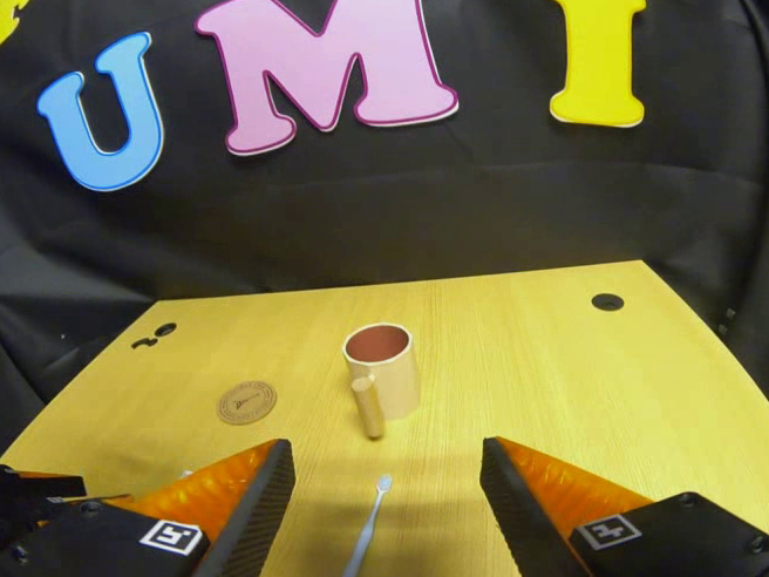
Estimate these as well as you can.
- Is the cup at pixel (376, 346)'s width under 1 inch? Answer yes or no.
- no
